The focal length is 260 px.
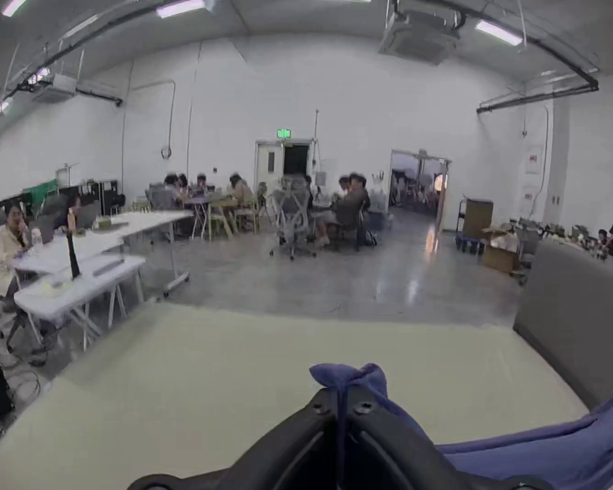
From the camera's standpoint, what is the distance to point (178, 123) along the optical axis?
6313mm

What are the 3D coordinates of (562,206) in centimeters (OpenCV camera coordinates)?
(646.1, -124.2, 452.2)

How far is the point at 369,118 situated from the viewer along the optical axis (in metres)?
6.064

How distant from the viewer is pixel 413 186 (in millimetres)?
6521

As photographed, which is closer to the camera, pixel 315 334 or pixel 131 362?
pixel 131 362

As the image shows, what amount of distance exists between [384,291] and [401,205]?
455.5 centimetres

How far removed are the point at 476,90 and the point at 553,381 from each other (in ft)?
25.781

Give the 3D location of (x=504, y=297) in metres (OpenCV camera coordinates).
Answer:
(2.519, 0.621, 2.664)

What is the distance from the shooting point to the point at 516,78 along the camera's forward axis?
16.485ft

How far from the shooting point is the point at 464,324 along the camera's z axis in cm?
209.8

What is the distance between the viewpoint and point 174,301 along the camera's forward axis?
2248 millimetres

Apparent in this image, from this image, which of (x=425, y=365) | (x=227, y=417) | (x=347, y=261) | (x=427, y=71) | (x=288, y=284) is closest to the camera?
(x=227, y=417)

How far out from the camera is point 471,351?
0.883 m

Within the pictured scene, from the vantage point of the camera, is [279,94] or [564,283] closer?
[564,283]

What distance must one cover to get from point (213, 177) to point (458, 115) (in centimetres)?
671.2

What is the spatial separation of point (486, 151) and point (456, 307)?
5.909 meters

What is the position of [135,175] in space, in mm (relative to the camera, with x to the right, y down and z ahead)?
(-5093, -2175, 6688)

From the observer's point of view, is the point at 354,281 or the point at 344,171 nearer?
the point at 354,281

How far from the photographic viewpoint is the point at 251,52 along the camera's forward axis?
578.2 centimetres

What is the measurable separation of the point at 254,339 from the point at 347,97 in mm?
6581

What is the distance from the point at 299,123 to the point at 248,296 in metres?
5.176

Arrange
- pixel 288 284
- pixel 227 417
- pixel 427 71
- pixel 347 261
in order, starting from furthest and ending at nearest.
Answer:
pixel 427 71
pixel 347 261
pixel 288 284
pixel 227 417

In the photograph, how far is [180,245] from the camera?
164.49 inches
